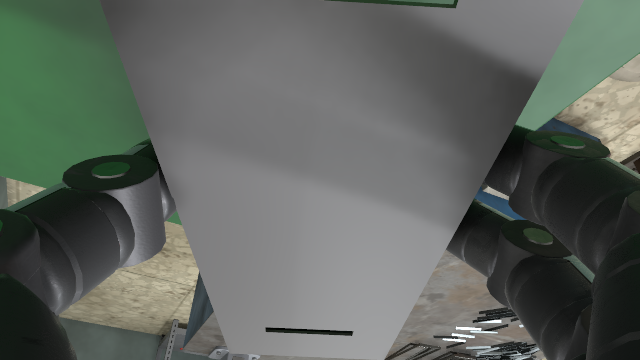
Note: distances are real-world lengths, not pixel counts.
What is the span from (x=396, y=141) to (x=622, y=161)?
1.972 meters

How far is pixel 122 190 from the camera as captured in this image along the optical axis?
11.3 centimetres

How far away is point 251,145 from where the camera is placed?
115mm

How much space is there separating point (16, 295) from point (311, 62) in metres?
0.069

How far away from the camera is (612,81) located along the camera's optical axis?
142.0cm

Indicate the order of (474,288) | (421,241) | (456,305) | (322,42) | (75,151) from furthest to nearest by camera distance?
(456,305)
(474,288)
(75,151)
(421,241)
(322,42)

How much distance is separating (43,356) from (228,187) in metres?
0.068

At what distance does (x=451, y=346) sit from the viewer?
1.486 meters

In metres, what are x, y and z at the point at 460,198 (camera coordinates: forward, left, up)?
(0.130, -0.041, -0.005)

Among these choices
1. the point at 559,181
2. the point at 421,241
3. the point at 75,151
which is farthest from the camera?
the point at 75,151

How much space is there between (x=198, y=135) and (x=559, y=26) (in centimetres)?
8.3

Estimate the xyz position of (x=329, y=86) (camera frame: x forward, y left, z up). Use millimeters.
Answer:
(98, -2, 21)

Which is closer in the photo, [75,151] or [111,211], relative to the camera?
[111,211]

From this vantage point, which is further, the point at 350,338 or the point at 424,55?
the point at 350,338

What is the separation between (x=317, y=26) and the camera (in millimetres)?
87

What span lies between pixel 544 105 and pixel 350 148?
0.162m

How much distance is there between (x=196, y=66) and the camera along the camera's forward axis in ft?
0.312

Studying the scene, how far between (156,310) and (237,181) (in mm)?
3363

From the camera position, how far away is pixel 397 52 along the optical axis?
0.091 meters

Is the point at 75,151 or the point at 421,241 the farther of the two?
the point at 75,151

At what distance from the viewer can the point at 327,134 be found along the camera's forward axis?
0.363ft

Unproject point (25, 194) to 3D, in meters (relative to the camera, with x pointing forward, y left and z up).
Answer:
(2.042, 1.347, -0.066)

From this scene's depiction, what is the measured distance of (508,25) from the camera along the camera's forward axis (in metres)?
0.085
